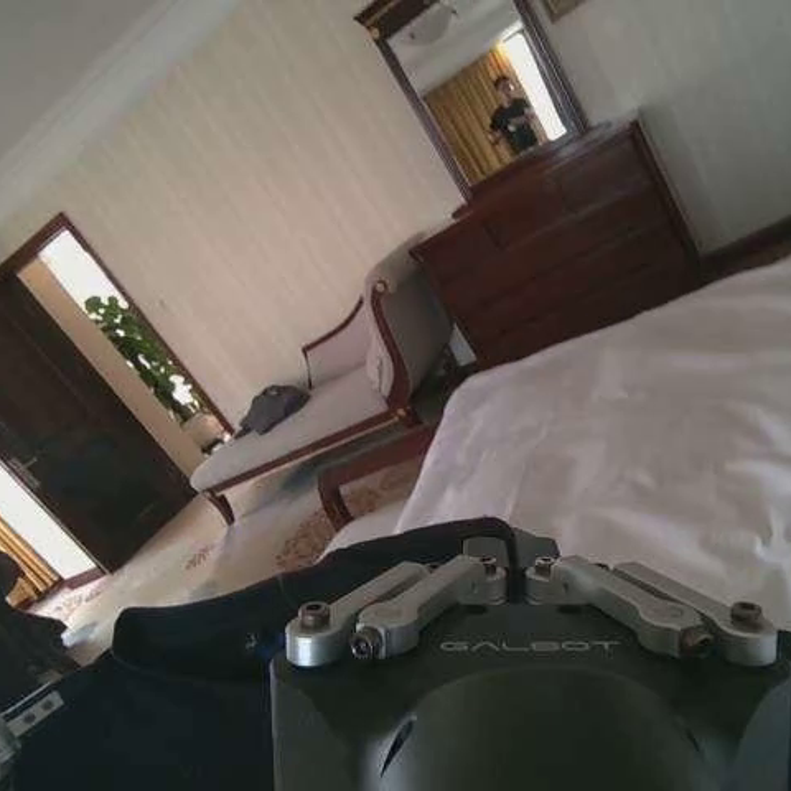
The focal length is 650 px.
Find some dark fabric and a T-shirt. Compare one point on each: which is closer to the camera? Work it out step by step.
Dark fabric: at (276, 402), depth ≈ 368.1 cm
T-shirt: at (521, 139), depth ≈ 307.8 cm
Compare the depths: 307.8 < 368.1
Closer: T-shirt
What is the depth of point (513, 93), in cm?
298.3
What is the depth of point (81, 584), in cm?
446.3
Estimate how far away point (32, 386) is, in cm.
428.9
